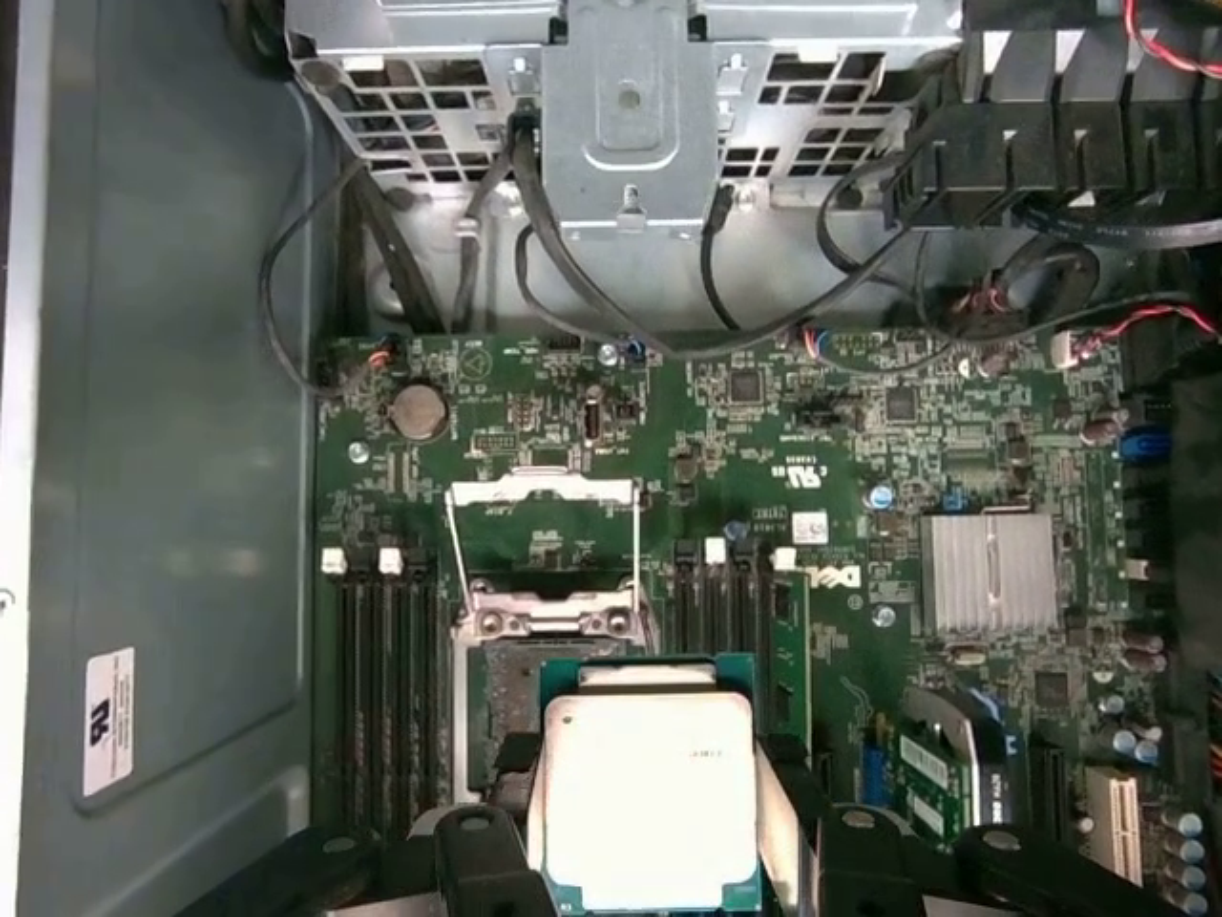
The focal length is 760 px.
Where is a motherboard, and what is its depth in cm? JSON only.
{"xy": [902, 535], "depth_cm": 28.0}
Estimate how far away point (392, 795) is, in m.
0.28
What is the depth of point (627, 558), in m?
0.28
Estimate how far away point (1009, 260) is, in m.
0.27
